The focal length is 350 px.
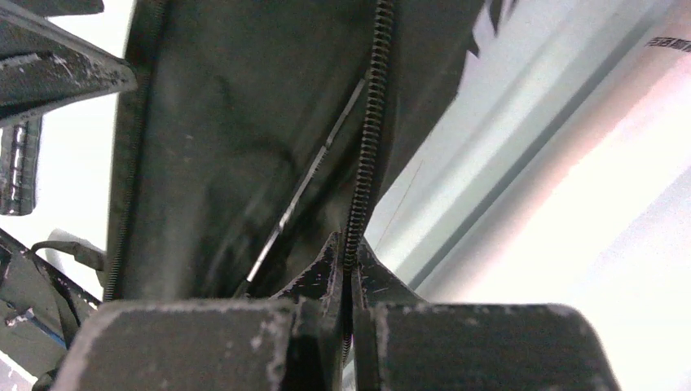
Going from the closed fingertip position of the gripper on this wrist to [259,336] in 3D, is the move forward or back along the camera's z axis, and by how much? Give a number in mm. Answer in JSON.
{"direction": "back", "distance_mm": 117}

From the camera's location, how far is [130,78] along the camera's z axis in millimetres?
177

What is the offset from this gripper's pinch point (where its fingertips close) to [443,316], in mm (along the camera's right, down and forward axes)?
(10, -7, -117)

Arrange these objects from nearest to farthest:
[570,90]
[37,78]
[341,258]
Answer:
[341,258], [37,78], [570,90]

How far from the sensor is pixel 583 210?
249 millimetres

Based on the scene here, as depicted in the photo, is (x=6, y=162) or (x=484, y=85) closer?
(x=484, y=85)

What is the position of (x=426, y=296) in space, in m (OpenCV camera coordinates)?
(0.062, 0.080, 0.281)

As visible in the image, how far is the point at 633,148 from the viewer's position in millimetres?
238

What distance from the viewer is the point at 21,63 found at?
0.146 metres

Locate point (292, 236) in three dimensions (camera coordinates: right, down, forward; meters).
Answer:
(-0.044, 0.031, 0.271)

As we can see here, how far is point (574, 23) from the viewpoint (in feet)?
0.773

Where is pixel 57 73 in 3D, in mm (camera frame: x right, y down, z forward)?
(-131, -55, 155)

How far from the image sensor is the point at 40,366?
1.226ft

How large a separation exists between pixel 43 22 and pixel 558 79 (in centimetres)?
29.0

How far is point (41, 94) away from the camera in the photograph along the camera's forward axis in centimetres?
15.6

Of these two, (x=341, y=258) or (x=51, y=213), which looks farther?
(x=51, y=213)

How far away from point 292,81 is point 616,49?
218 millimetres

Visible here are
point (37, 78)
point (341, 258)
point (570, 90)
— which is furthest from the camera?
point (570, 90)

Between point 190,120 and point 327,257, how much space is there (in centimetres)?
15.5

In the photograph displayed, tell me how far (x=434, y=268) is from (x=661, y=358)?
17.1 centimetres

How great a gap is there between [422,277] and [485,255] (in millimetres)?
51

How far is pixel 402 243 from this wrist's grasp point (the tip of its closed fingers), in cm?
13.9

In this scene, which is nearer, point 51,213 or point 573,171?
point 573,171

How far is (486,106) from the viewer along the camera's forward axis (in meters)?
0.254

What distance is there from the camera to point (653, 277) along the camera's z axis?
9.66 inches

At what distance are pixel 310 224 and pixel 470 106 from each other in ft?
0.483

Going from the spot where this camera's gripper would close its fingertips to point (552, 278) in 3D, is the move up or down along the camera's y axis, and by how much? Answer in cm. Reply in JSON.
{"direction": "down", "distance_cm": 4.4}
